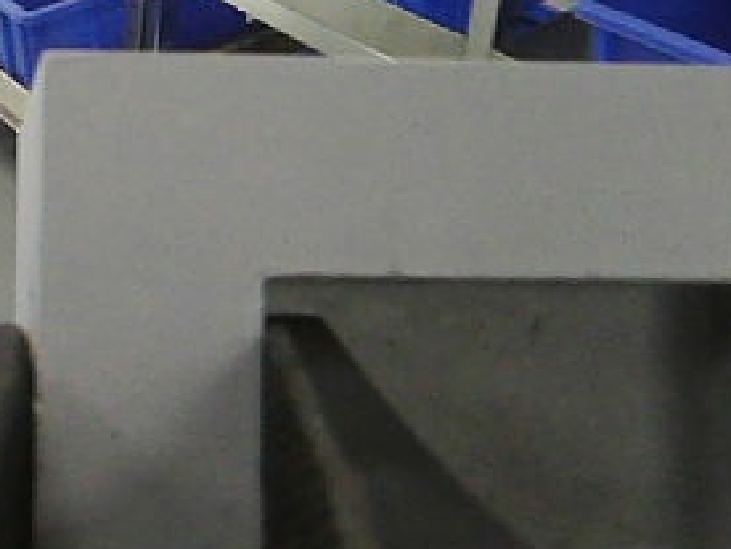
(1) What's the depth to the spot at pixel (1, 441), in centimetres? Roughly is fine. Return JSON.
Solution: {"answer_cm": 10}
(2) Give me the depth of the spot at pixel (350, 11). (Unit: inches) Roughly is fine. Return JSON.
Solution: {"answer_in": 64}
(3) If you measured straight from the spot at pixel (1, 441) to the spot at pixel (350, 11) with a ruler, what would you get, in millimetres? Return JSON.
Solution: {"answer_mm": 1572}
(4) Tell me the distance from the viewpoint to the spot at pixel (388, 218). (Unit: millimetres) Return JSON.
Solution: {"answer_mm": 114}
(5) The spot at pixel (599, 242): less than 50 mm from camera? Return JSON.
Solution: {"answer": false}
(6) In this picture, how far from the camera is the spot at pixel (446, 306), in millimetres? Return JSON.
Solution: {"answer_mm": 124}
